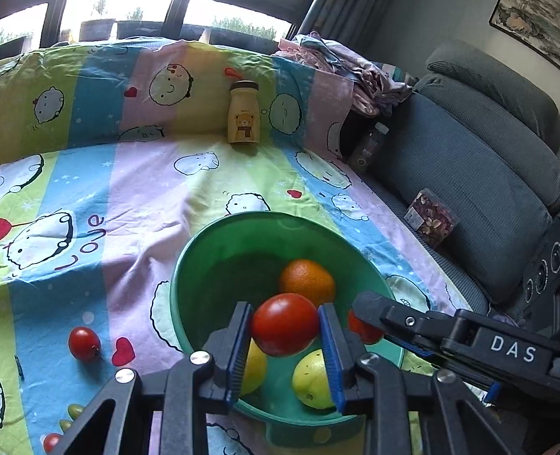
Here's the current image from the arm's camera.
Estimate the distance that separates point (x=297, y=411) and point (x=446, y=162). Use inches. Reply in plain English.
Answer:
Straight-line distance, point (x=297, y=411) to point (x=446, y=162): 27.8 inches.
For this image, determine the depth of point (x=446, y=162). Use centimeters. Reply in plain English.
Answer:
The range from the camera to point (x=446, y=162) is 59.2 centimeters.
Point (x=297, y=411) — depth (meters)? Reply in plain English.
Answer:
Along the camera's viewing axis, point (x=297, y=411) is 0.179 meters out.
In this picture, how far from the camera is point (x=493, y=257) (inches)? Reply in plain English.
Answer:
The depth of point (x=493, y=257) is 18.9 inches.
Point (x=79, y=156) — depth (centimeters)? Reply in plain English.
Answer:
The depth of point (x=79, y=156) is 33.7 centimeters.
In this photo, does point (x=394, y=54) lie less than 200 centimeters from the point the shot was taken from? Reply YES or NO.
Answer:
YES.
